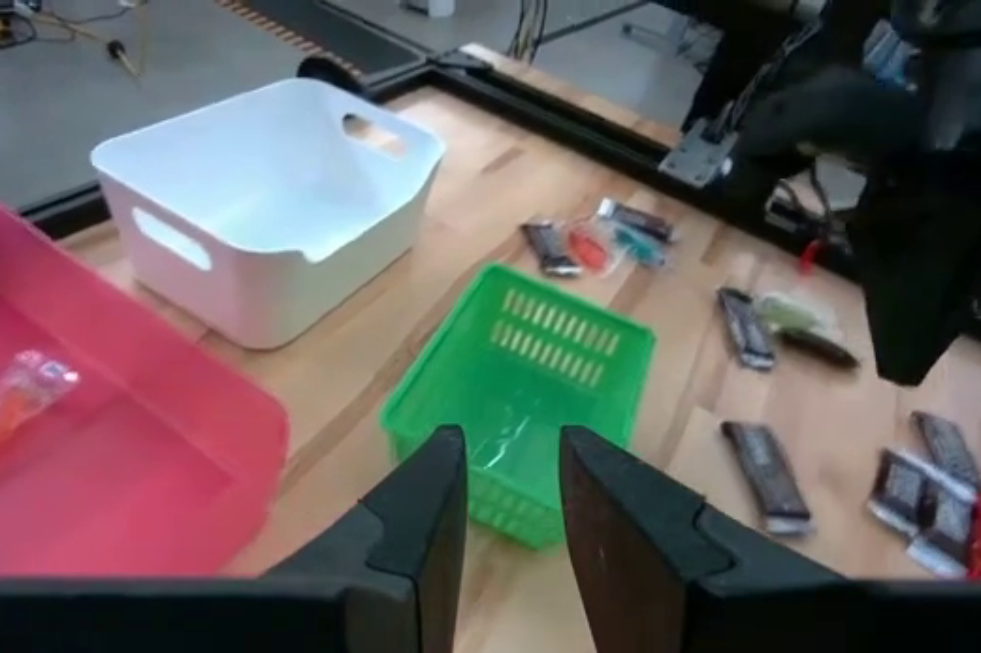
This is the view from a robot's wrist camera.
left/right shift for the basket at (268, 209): left by 6.2 in
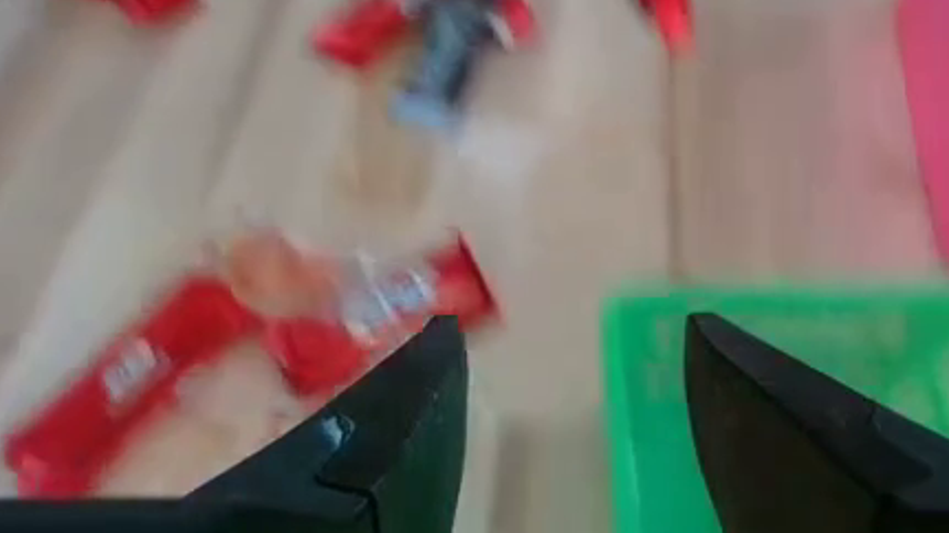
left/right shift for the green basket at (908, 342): right by 4.2 in
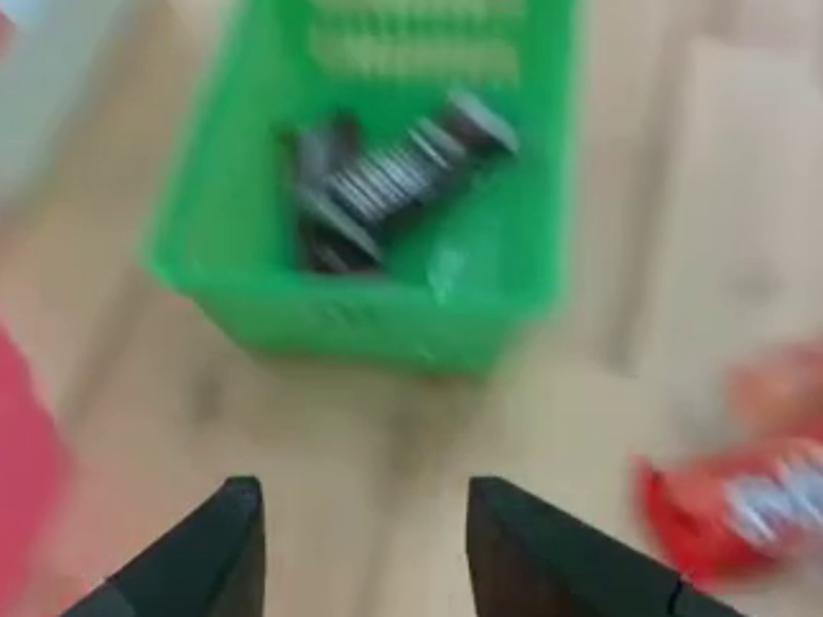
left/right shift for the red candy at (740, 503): right by 4.3 in
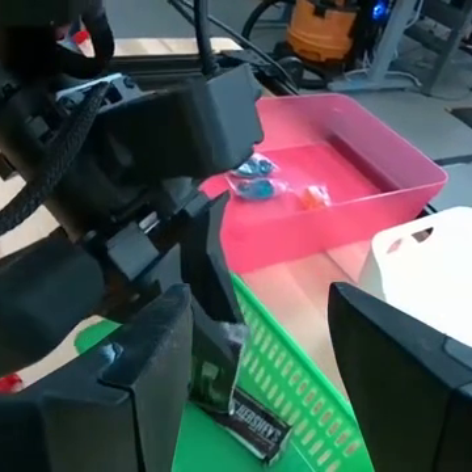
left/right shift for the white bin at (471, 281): right by 8.0 in
